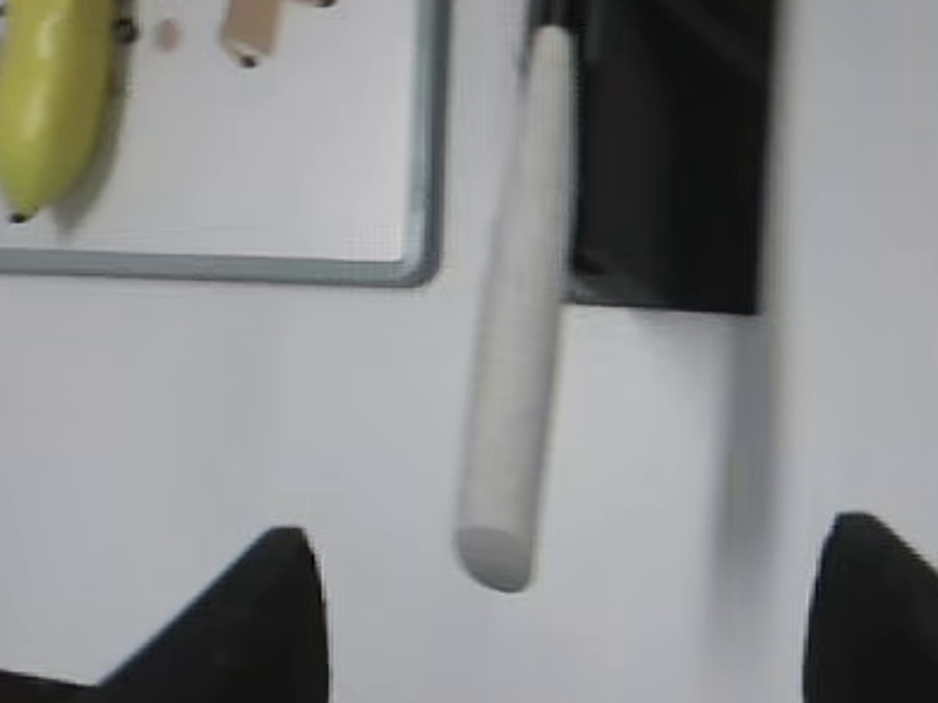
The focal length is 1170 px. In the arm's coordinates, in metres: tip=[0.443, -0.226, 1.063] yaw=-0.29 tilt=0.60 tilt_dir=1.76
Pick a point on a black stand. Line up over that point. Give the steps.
Black stand: at (672, 106)
Spot straight below the gripper: (805, 525)
Gap right in the picture ≈ -0.034 m
Gap up in the picture ≈ 0.133 m
Picture right, in the arm's axes = (cos(yaw), sin(yaw)) = (cos(-0.29), sin(-0.29)) = (0.958, -0.286)
Picture up, in the arm's axes = (-sin(yaw), cos(yaw)) = (0.286, 0.958)
Move = gap right × picture right + gap up × picture up = -0.034 × (0.958, -0.286) + 0.133 × (0.286, 0.958) = (0.005, 0.137) m
Target = tip + move = (0.443, -0.226) + (0.005, 0.137) = (0.448, -0.089) m
Distance to move = √(0.005² + 0.137²) = 0.137 m
Lined up to begin with (within 0.02 m)? 0.137 ≥ 0.02, so no
